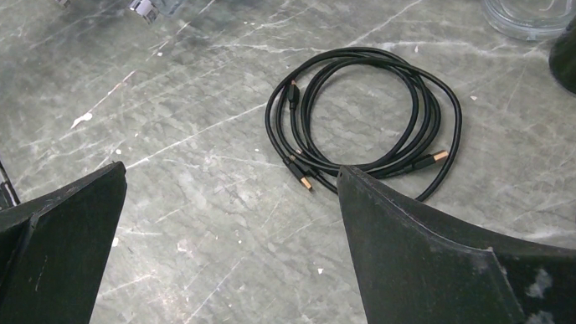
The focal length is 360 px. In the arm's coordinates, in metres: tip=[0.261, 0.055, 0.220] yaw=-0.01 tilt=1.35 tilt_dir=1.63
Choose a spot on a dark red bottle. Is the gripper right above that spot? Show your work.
Dark red bottle: pixel (570, 54)
Going straight down, the gripper lands at: (300, 249)
Gap right in the image ~ 0.249 m
Gap up in the image ~ 0.149 m
Image right, in the arm's axes = (cos(yaw), sin(yaw)) = (cos(-0.01), sin(-0.01)) = (1.000, -0.010)
Image up, in the arm's axes = (-sin(yaw), cos(yaw)) = (0.010, 1.000)
Move = gap right * image right + gap up * image up = 0.249 * (1.000, -0.010) + 0.149 * (0.010, 1.000) = (0.250, 0.147) m
Target = tip + move = (0.261, 0.055) + (0.250, 0.147) = (0.511, 0.202) m
Length of the move = sqrt(0.250**2 + 0.147**2) = 0.290 m
Lined up (within 0.02 m)? 0.290 >= 0.02, so no
